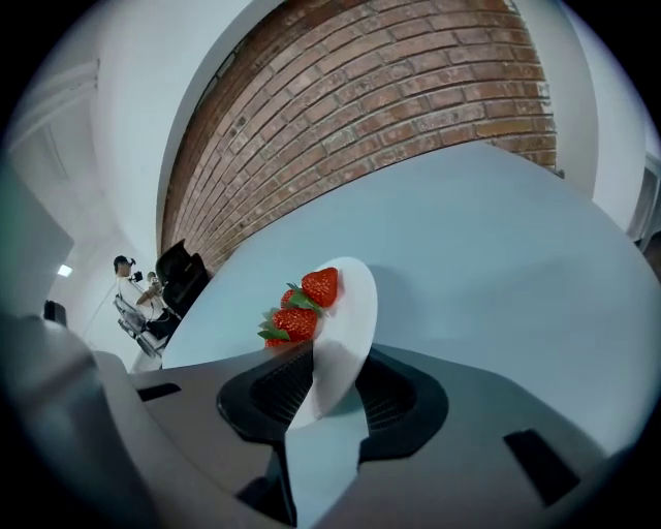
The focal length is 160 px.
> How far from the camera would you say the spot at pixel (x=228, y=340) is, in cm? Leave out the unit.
22.4
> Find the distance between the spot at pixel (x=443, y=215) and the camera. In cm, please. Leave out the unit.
17.1
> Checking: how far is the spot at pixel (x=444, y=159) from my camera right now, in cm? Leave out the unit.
28.0
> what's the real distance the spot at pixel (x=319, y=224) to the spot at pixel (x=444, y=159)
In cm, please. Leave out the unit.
34.7
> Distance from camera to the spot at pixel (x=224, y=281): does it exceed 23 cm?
yes
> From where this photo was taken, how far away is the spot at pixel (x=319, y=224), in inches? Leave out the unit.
14.4
